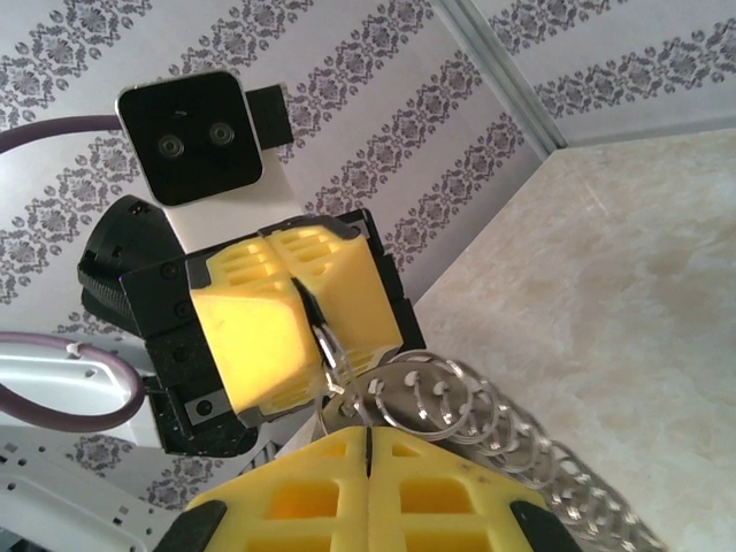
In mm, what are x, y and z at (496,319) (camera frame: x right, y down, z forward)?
(162, 49, 574)

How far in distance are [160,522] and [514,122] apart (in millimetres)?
788

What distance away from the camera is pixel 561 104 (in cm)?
74.4

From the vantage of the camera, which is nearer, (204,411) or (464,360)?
(204,411)

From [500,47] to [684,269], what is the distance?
1.636ft

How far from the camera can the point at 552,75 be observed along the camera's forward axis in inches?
27.97

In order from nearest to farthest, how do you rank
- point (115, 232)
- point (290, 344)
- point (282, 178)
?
point (290, 344)
point (282, 178)
point (115, 232)

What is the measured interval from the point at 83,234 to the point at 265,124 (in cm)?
59.2

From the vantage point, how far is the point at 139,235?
230 millimetres

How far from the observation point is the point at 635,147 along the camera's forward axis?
2.025ft

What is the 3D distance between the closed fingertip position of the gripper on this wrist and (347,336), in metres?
0.026

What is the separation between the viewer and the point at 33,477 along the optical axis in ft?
1.181

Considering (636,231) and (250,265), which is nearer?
(250,265)

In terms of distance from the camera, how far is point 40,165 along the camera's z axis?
23.88 inches

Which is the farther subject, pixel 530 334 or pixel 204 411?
pixel 530 334

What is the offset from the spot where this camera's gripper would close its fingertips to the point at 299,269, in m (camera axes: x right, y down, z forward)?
(-0.018, -0.038, 0.022)

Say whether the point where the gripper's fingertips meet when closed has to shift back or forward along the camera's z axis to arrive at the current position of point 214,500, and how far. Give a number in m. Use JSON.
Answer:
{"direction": "back", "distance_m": 0.029}

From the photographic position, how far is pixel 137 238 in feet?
0.752

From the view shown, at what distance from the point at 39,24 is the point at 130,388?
57.5 cm

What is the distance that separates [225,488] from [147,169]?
0.127 meters

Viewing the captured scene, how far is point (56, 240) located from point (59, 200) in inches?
2.23

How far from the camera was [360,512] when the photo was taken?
2.41 inches

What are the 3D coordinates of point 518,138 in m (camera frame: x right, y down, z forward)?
(0.271, -0.258, 0.816)

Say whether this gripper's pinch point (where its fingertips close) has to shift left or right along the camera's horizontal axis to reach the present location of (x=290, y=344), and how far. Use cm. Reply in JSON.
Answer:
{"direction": "left", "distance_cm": 1.8}

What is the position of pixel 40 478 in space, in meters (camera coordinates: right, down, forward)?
(-0.266, 0.161, 0.363)

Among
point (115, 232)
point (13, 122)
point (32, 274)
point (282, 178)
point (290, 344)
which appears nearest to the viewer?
point (290, 344)

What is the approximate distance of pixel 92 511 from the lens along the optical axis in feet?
1.242
